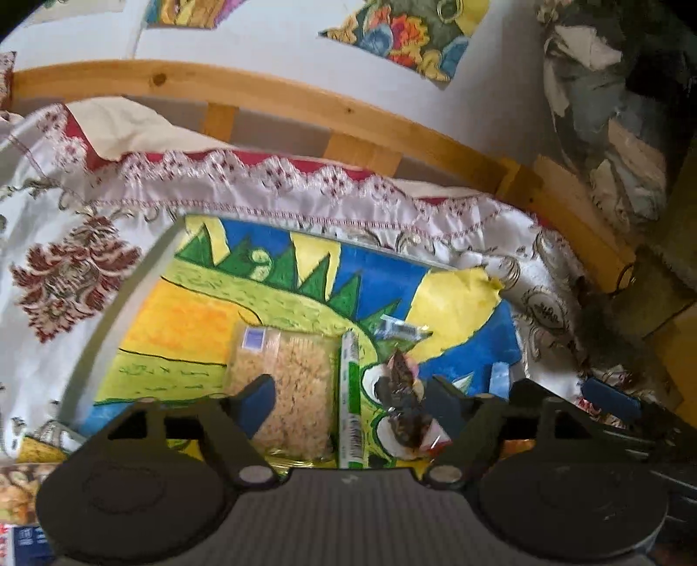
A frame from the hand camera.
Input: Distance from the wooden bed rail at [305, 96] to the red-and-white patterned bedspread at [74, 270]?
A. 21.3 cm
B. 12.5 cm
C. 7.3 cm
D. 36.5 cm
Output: D
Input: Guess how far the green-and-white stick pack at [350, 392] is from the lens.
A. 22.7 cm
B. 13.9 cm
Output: A
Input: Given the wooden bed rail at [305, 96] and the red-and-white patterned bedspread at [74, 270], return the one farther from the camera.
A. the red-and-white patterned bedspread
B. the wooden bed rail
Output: B
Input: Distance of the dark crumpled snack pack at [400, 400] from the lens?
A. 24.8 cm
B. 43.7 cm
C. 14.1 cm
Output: A
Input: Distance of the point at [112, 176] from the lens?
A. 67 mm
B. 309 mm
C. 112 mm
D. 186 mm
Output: B
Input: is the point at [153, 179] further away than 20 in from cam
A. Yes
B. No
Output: B
